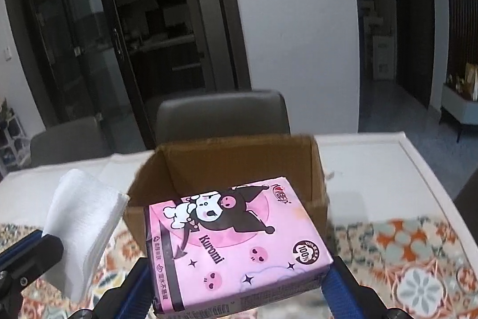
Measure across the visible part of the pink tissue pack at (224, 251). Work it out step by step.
Physical span ~ 6.7 cm
Endpoints: (151, 268), (317, 231)
Span in pixels = sqrt((317 - 151)**2 + (268 - 231)**2) = 170 px
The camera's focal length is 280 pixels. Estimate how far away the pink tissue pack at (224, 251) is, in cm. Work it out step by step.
Distance from the camera = focal length * physical span / span in pixels = 280 * 6.7 / 170 = 11.0 cm
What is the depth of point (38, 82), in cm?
149.2
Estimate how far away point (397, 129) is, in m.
1.990
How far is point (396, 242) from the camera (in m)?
0.365
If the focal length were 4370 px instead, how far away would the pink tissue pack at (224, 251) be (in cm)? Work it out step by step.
Distance from the camera = focal length * physical span / span in pixels = 4370 * 6.7 / 170 = 172.2 cm
